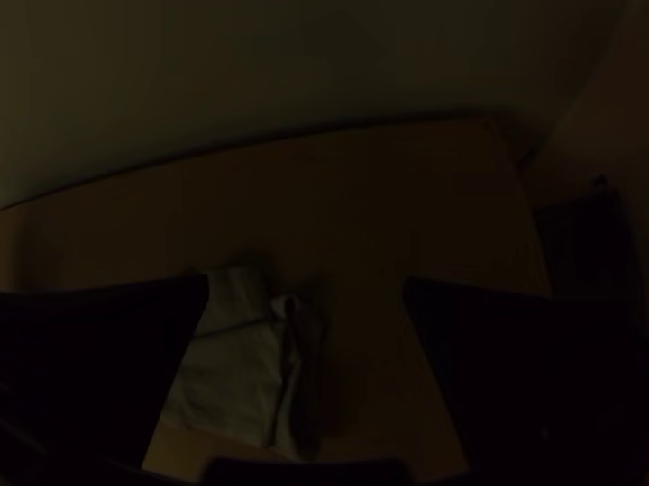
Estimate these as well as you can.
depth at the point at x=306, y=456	0.313m
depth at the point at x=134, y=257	0.402m
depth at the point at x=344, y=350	0.348m
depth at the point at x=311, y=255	0.382m
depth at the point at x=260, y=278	0.377m
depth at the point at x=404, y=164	0.406m
